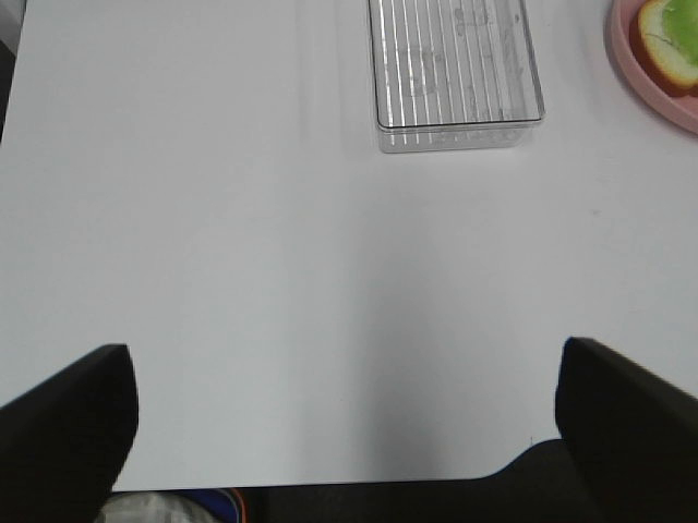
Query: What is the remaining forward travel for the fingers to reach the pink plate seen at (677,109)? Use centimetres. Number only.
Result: 34.7
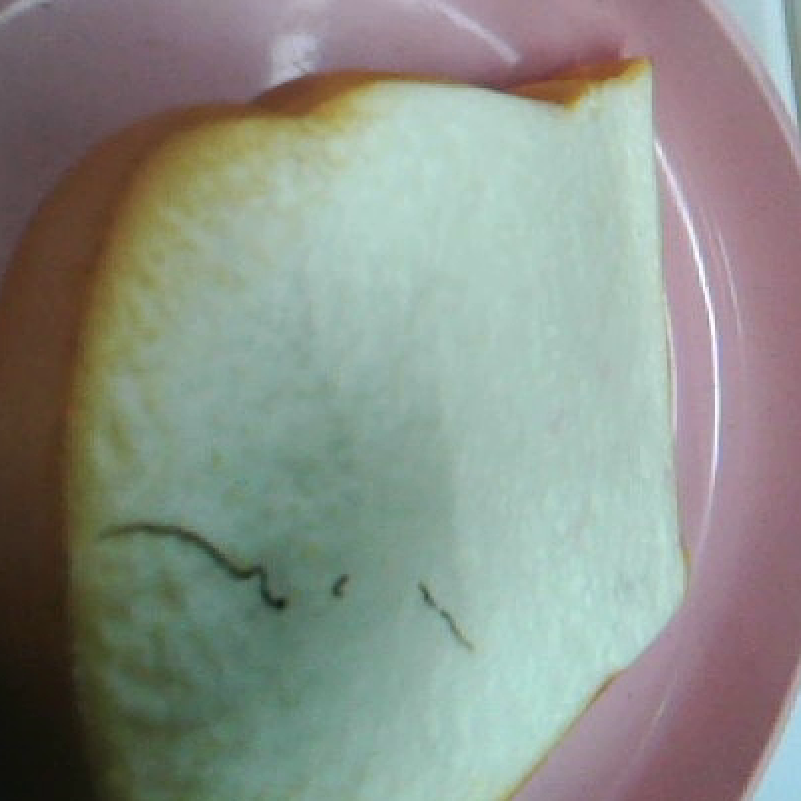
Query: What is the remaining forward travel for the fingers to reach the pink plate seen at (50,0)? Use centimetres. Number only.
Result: 4.2
